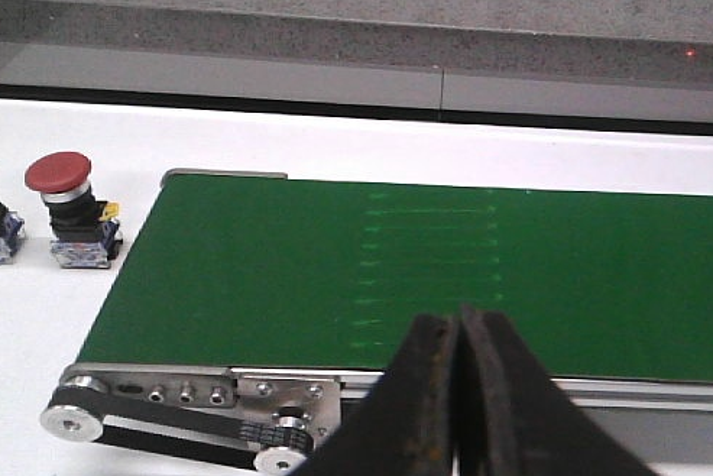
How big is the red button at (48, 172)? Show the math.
Real span ≈ 3.7 cm
Edge pixels: (26, 172), (88, 172)
Apparent span = 88 - 26 = 62 px
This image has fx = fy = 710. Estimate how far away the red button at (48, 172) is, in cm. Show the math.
Distance from the camera = focal length · real span / apparent span = 710 · 3.7 / 62 = 42.4 cm
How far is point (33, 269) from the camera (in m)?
0.482
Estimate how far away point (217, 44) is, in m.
0.605
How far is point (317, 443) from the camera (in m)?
0.373
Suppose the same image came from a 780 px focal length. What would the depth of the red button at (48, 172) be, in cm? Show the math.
Distance from the camera = focal length · real span / apparent span = 780 · 3.7 / 62 = 46.5 cm
